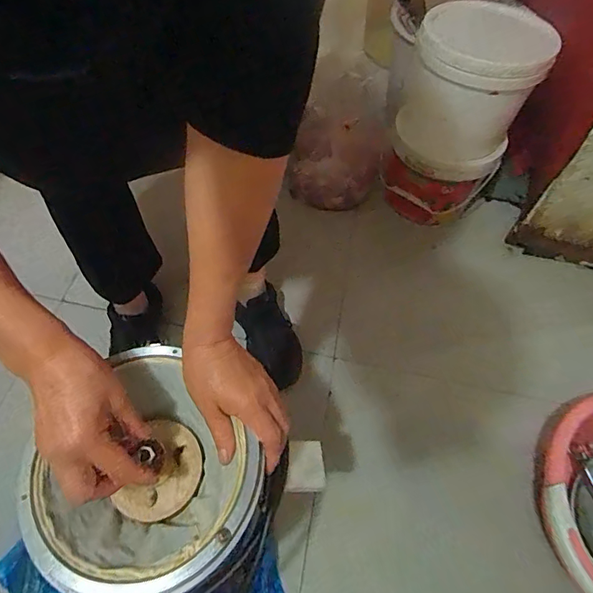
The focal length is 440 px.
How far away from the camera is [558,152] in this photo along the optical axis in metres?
0.999

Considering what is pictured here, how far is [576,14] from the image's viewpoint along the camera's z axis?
39.37 inches

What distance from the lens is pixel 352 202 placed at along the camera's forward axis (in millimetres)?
1097

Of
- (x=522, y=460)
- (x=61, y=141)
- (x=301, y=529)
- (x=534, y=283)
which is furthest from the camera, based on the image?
(x=534, y=283)

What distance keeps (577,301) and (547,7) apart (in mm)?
727

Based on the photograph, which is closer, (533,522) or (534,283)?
(533,522)

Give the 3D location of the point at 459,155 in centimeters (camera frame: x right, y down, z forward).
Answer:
(31.4, -27.6, 85.2)

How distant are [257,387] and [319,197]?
0.756 meters

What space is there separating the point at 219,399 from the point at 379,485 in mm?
508

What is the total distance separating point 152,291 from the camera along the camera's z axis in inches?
33.09

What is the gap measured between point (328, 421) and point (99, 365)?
0.551 metres

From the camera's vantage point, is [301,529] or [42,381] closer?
[42,381]

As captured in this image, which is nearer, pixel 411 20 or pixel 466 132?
pixel 466 132

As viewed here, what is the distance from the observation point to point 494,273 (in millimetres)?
1114

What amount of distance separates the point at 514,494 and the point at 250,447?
2.041 feet

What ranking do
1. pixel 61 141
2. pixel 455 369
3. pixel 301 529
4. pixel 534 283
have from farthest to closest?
pixel 534 283, pixel 455 369, pixel 301 529, pixel 61 141

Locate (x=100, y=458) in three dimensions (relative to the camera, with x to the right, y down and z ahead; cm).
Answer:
(-15.6, 12.7, 35.6)

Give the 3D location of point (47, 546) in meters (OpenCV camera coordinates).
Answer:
(-0.202, 0.200, 0.368)

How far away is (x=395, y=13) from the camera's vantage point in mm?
1047

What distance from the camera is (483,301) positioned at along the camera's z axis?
109.0cm

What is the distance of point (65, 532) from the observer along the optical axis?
0.384m

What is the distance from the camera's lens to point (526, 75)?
778mm

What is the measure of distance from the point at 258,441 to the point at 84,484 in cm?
14.7
